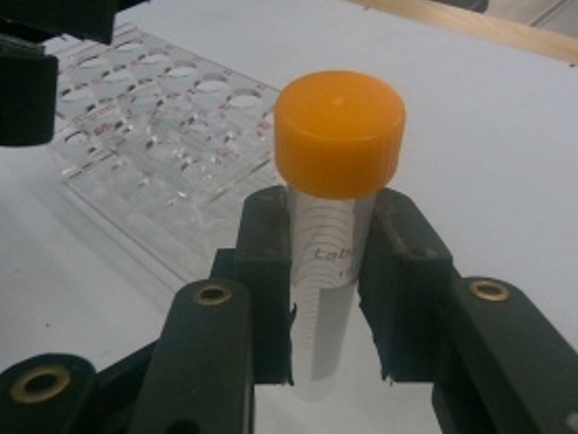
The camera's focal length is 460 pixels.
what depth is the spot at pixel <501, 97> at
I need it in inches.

That's 13.3 in.

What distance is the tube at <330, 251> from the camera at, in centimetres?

Estimated at 7.7 cm.

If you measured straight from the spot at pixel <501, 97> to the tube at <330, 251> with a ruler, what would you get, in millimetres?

~316 mm

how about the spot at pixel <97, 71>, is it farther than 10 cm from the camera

Yes.

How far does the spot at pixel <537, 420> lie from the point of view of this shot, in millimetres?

Depth: 46 mm.

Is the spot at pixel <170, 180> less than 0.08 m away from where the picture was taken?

No.

